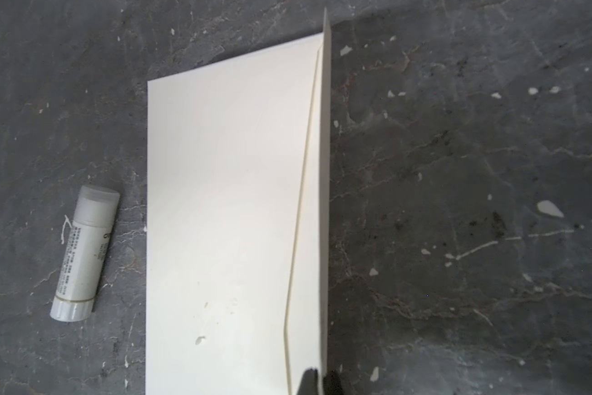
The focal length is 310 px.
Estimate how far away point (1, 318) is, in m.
0.323
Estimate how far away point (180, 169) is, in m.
0.204
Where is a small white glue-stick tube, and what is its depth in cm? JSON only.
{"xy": [98, 201], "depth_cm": 23.0}
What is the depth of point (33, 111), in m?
0.333
